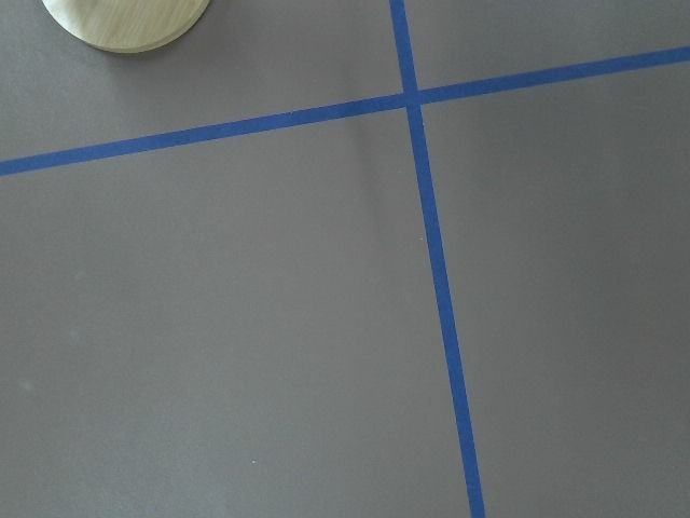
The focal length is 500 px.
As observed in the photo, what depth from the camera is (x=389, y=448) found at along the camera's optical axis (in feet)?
1.162

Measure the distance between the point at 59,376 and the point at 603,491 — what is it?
39.4 centimetres

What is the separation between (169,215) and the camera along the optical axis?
35.4 cm

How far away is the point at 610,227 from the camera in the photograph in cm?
34.6

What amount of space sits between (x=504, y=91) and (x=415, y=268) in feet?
0.447

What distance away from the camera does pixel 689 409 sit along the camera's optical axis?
0.347 m

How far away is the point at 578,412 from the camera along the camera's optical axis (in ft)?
1.148

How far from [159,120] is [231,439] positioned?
231mm

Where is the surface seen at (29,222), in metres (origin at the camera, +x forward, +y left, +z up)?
(0.356, 0.225, 0.028)

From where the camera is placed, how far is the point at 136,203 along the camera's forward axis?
354mm

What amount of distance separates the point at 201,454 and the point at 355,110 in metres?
0.267

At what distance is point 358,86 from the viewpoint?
348mm

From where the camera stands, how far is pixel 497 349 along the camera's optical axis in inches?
13.79

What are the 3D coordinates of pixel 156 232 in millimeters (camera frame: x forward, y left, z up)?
(354, 133, 21)

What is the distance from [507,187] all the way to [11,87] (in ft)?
1.170

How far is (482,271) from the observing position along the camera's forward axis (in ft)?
1.146

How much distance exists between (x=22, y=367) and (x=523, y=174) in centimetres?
38.1

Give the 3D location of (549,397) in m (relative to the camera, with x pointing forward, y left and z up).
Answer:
(0.350, -0.142, -0.095)
